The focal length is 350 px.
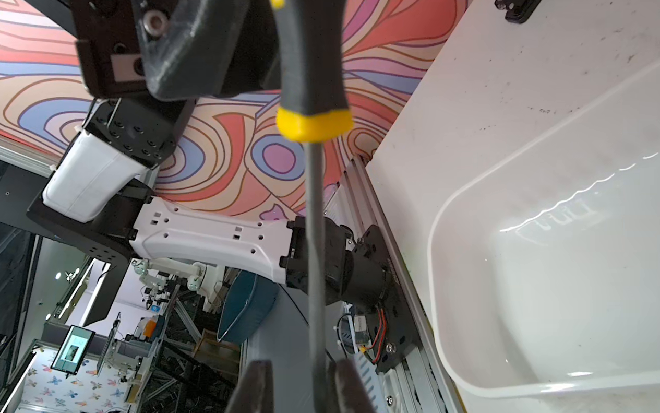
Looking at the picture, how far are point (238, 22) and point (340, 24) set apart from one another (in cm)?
3.5

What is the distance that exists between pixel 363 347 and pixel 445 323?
0.184 m

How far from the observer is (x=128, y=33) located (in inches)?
4.92

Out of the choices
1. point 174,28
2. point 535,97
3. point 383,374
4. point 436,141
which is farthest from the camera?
point 436,141

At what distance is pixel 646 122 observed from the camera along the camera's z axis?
25.9 cm

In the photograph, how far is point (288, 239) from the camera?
17.28 inches

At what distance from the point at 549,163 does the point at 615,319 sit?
0.113 metres

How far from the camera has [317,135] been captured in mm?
67

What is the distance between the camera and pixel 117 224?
0.407 m

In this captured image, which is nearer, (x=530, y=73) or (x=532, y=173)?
(x=532, y=173)

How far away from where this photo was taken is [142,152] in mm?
280

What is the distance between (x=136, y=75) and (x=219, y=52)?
0.054 meters

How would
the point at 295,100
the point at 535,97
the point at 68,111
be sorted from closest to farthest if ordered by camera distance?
the point at 295,100 < the point at 535,97 < the point at 68,111

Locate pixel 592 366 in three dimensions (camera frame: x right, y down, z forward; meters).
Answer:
(0.182, 0.103, 0.266)

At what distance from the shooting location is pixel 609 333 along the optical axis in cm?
26.3

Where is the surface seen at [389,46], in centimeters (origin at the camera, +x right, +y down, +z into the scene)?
(10.8, -27.7, 63.9)

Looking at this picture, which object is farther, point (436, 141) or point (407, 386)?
point (436, 141)

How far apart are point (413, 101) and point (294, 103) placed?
1.926ft

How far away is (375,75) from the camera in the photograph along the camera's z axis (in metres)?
0.664

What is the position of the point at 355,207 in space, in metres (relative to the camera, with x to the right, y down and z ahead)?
(0.045, -0.001, 0.666)

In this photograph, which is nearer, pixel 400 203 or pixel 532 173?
pixel 532 173

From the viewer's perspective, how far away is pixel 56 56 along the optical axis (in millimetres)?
559

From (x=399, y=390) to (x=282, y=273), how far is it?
0.586ft
